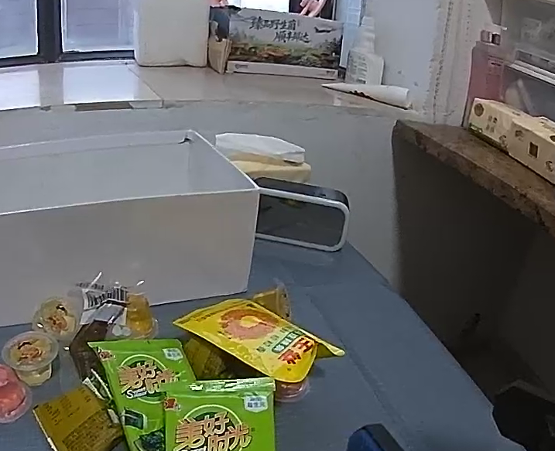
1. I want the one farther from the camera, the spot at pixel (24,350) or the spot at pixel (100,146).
the spot at pixel (100,146)
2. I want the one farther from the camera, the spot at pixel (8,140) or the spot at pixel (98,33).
the spot at pixel (98,33)
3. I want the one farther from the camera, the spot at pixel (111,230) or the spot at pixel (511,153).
the spot at pixel (511,153)
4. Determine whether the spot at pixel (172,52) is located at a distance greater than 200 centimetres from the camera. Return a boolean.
false
